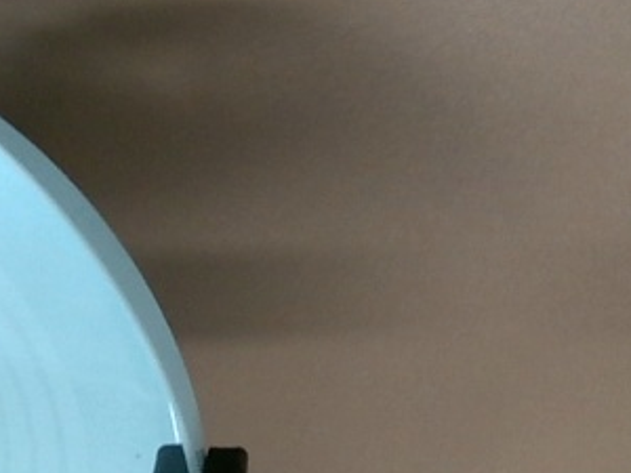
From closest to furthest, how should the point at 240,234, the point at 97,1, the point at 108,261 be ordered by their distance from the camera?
the point at 108,261 < the point at 97,1 < the point at 240,234

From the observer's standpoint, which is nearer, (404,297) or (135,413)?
(135,413)

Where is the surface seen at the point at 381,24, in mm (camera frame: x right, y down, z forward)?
(18, -57, 219)

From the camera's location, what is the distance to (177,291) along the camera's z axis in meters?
0.246

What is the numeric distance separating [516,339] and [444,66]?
3.43 inches

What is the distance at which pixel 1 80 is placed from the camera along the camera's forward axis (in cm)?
22.2

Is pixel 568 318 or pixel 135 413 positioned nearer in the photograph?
pixel 135 413

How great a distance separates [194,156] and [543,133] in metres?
0.098

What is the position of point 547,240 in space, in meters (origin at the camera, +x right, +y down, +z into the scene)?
(0.067, 0.001, 0.242)

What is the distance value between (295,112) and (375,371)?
0.085m

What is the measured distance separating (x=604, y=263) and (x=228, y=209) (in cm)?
11.1

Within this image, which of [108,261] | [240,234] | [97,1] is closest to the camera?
[108,261]

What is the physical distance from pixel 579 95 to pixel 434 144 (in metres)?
0.041

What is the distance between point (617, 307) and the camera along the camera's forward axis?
0.250m

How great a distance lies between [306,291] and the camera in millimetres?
246

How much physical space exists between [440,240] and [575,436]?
0.081 m

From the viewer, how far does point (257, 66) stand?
0.222 meters

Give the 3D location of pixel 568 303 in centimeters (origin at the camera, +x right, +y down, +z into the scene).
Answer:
(7.5, 2.0, 25.0)

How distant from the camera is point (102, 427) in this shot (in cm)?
16.2

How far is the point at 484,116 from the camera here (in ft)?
0.750

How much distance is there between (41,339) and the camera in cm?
15.9

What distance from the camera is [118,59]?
0.221 meters
